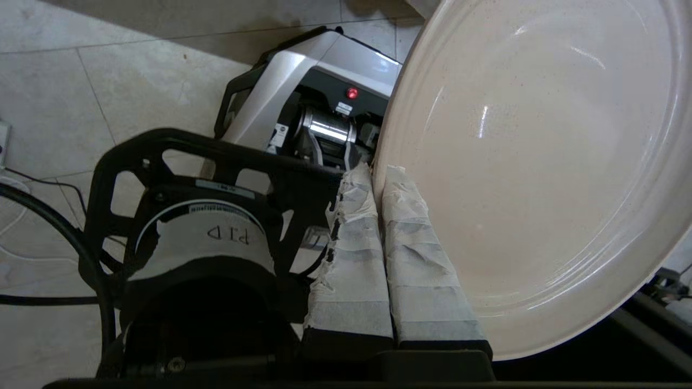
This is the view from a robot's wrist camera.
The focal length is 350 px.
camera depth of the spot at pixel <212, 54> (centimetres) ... 99.2
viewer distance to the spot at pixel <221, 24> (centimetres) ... 96.5
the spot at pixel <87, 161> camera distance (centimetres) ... 102.1
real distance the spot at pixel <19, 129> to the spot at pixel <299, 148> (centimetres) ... 75.5
